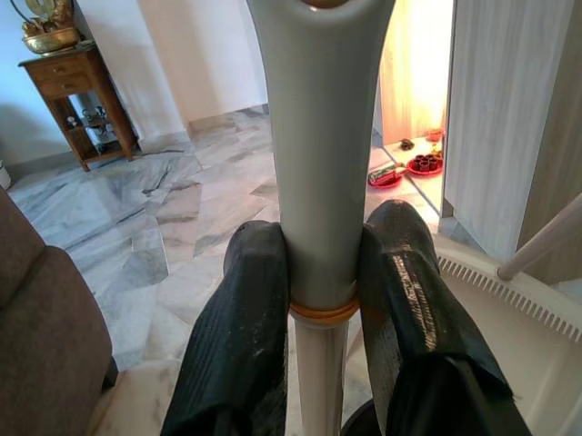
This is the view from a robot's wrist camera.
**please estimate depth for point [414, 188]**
Maybe 146.2 centimeters.

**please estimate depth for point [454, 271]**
Maybe 41.5 centimeters.

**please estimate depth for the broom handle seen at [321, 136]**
Maybe 7.2 centimeters.

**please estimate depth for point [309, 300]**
Maybe 9.6 centimeters.

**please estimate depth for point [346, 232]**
Maybe 8.5 centimeters.

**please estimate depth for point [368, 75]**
Maybe 6.8 centimeters.

